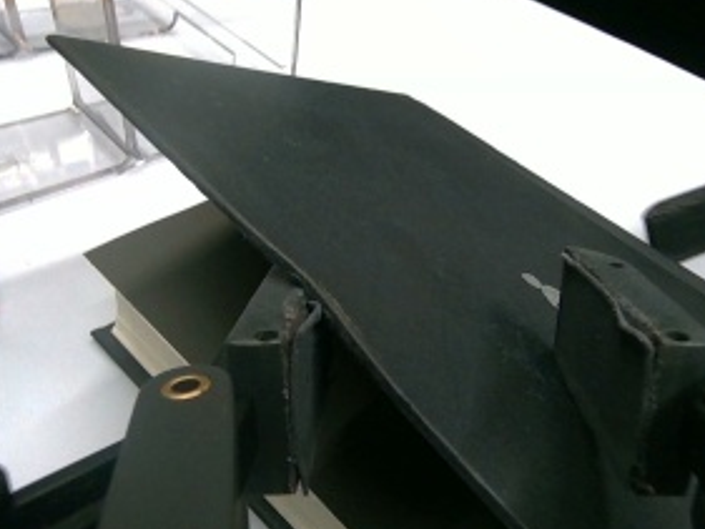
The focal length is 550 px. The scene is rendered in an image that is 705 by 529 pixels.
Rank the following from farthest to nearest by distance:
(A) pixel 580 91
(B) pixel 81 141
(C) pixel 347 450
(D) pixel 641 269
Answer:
(A) pixel 580 91 > (B) pixel 81 141 > (D) pixel 641 269 > (C) pixel 347 450

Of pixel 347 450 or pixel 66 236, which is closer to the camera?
pixel 347 450

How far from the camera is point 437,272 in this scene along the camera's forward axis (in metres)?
0.116

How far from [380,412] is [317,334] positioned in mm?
44

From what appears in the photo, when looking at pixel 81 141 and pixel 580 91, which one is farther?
pixel 580 91

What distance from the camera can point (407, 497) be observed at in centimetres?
10.0

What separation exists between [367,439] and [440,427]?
37mm

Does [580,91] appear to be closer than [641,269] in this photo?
No

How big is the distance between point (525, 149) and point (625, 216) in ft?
0.207

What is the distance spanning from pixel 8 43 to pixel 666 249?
305 mm

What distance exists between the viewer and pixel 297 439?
0.075 m

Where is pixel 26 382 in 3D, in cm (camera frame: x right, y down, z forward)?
(-8.8, 3.2, 15.4)

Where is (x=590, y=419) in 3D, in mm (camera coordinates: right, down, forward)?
(39, 25, 85)

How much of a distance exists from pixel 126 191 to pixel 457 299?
155 millimetres

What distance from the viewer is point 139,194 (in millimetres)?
214

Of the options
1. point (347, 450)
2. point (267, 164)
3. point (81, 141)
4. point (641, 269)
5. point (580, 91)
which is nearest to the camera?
point (347, 450)

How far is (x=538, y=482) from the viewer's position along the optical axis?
0.247 feet

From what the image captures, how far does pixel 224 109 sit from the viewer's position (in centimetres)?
15.3

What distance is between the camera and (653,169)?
0.293 m

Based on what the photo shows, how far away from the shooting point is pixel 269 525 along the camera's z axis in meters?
0.120

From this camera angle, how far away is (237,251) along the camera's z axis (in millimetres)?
169

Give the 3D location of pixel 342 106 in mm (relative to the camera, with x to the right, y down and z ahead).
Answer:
(-3, -57, 197)

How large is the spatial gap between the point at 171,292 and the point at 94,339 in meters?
0.037
